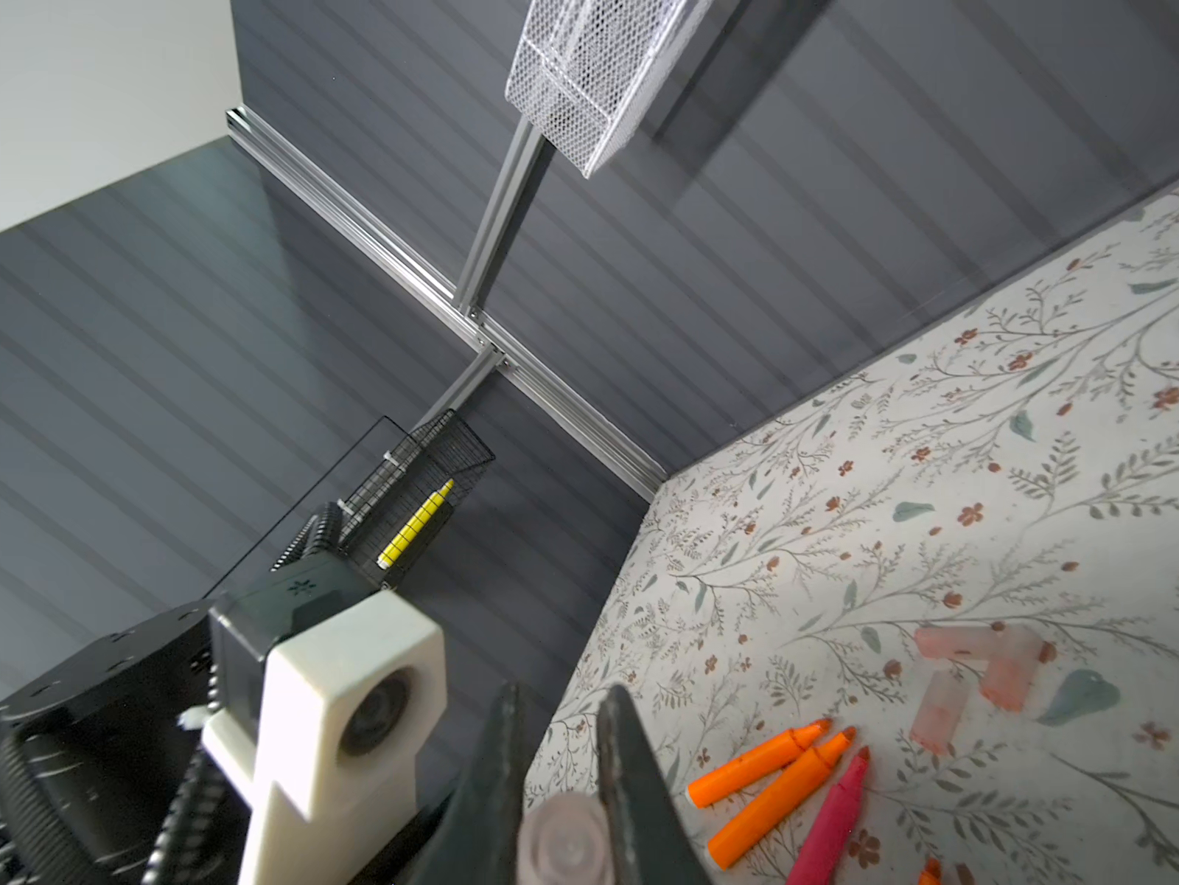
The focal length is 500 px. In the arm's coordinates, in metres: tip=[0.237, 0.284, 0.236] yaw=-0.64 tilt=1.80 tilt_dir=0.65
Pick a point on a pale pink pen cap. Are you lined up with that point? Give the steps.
Pale pink pen cap: pixel (562, 844)
Where the gripper would land if lowered straight down: below the image
Error right in the image ≈ 0.007 m
Error up in the image ≈ -0.035 m (as if seen from straight overhead; perspective puts the point's pixel above the landing spot)
Image right, in the arm's axes = (cos(yaw), sin(yaw)) = (cos(-0.64), sin(-0.64)) = (0.802, -0.597)
Image up, in the arm's axes = (-sin(yaw), cos(yaw)) = (0.597, 0.802)
Move = error right × image right + error up × image up = 0.007 × (0.802, -0.597) + (-0.035) × (0.597, 0.802) = (-0.015, -0.032) m
New position = tip + move = (0.237, 0.284) + (-0.015, -0.032) = (0.222, 0.252) m
Length of the move = √((-0.015)² + (-0.032)²) = 0.035 m
Lined up (within 0.02 m)? 0.035 ≥ 0.02, so no
